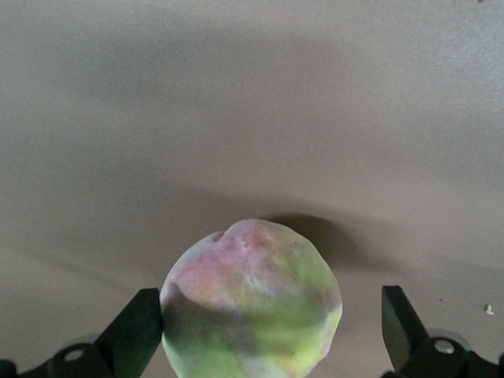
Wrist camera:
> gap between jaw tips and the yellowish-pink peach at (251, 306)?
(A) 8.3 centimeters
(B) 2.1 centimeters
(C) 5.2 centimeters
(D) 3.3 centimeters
D
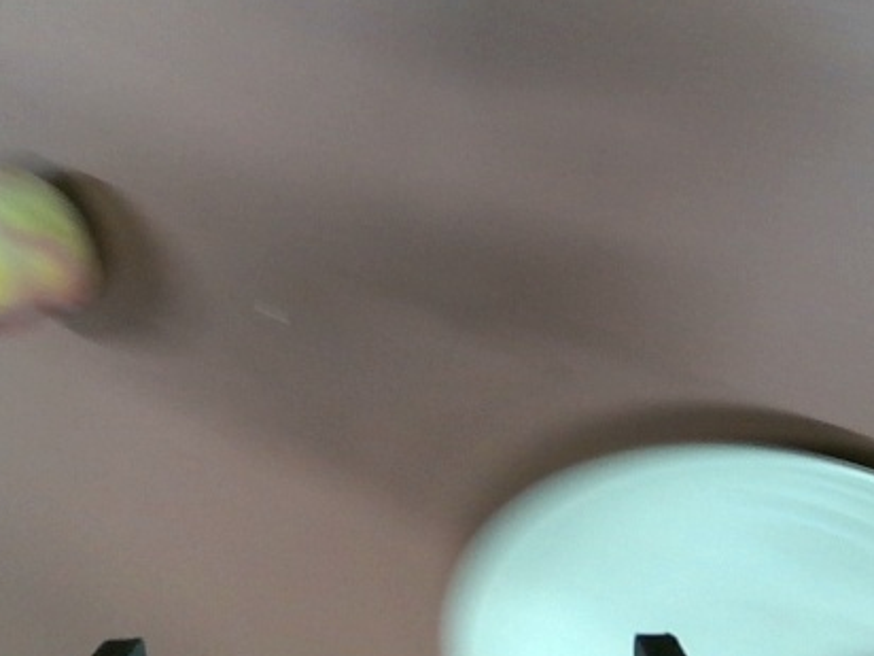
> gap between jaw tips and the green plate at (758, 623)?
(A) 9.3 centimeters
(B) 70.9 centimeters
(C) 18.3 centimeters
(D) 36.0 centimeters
C
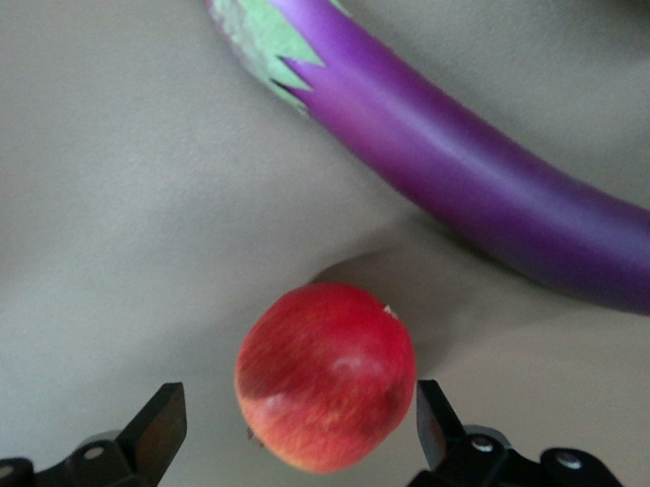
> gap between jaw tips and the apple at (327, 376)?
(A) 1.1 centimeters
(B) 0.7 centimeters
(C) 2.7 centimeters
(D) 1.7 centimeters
C
